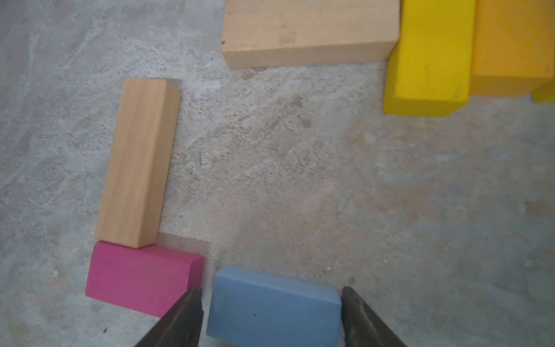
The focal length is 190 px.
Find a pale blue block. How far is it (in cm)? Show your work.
Location: (268, 311)
Edges: (211, 303), (340, 323)
Span in pixels = √((340 − 211)² + (323 − 303)²) = 131 px
True span ≈ 5.8 cm
Distance from the camera = focal length × true span / span in pixels = 190 × 5.8 / 131 = 8.4 cm
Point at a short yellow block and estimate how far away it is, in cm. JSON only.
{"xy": [428, 69], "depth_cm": 8.7}
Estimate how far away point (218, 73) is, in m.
0.123
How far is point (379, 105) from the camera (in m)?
0.104
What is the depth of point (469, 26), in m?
0.086
